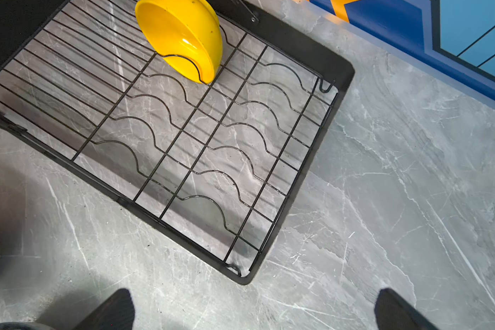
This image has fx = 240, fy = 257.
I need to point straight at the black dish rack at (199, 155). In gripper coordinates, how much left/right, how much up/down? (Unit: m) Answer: Move 0.075 meters left and 0.047 meters down.
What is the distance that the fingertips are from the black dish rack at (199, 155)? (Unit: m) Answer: Distance is 0.246 meters.
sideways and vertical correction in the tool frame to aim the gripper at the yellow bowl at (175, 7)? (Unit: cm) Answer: It's 8.2 centimeters left and 11.2 centimeters up in the gripper's frame.
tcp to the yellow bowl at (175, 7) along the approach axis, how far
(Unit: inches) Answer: 9.1 inches.
